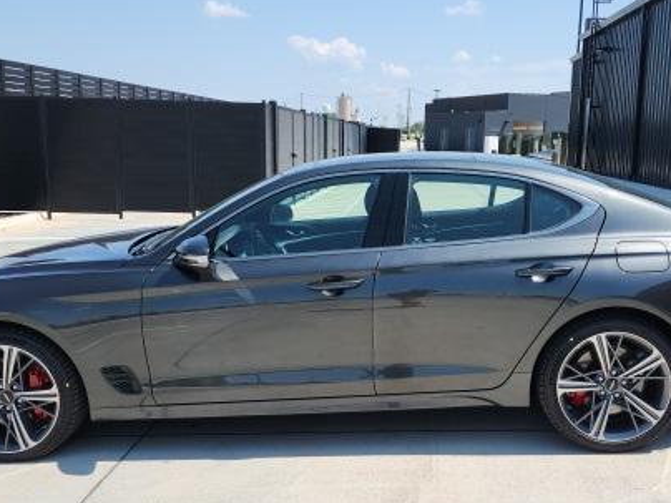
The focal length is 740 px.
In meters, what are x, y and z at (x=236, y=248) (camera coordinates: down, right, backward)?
(-0.02, -0.51, -3.95)

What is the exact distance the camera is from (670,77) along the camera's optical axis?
20.0m

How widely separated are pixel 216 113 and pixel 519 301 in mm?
13408

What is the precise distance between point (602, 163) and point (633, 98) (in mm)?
4890

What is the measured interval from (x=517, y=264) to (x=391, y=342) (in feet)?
2.48

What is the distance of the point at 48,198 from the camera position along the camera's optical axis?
16.3 m

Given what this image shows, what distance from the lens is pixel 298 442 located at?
13.3 feet

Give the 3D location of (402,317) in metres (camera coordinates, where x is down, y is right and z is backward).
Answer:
(0.33, 0.34, -3.70)

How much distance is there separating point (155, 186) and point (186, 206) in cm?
78

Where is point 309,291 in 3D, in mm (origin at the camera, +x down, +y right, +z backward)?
(200, -125, -3734)

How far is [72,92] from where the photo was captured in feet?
70.7

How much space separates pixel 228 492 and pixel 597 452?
1.88m

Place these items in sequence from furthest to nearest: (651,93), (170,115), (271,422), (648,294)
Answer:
(651,93), (170,115), (271,422), (648,294)

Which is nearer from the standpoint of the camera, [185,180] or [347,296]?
[347,296]

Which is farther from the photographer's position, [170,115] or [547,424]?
[170,115]

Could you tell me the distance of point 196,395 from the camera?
3866 millimetres

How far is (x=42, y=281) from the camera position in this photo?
12.9 feet

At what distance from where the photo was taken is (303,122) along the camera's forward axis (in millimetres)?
21366

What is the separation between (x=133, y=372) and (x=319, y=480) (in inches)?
43.5

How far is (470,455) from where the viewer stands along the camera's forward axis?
378cm

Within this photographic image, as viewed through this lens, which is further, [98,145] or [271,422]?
[98,145]

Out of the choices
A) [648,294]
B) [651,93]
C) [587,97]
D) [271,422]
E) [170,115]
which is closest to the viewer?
[648,294]

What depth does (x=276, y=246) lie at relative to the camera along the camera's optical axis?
3.97 metres
